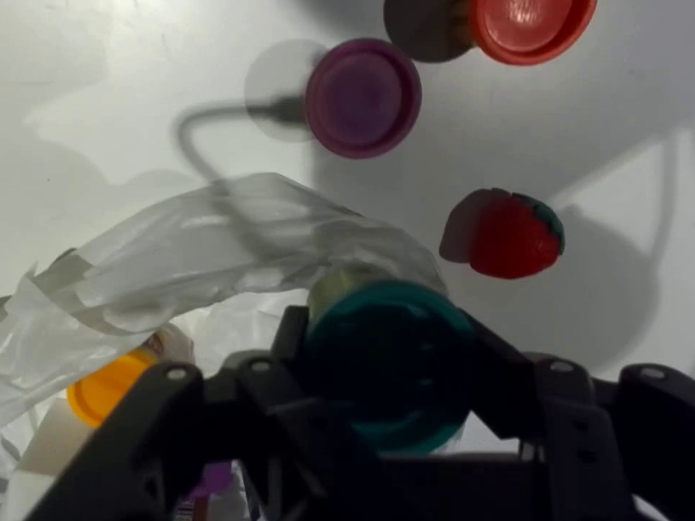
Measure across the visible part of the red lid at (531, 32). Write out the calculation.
True span ≈ 4.6 cm
Edge pixels: (471, 32), (583, 32)
Apparent span = 583 - 471 = 112 px
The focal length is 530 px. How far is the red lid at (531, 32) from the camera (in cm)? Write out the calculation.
Distance = focal length * true span / apparent span = 530 * 4.6 / 112 = 21.8 cm
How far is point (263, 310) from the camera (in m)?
0.33
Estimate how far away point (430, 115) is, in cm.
28.6
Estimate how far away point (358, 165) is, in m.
0.30
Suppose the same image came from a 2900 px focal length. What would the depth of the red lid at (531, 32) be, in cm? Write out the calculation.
Distance = focal length * true span / apparent span = 2900 * 4.6 / 112 = 119.1 cm
